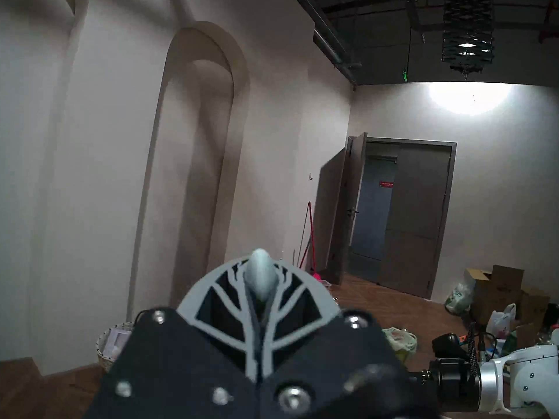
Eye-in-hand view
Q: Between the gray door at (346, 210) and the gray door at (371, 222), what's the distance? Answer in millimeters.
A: My estimate is 860 mm.
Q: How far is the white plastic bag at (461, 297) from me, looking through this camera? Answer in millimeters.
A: Roughly 3133 mm.
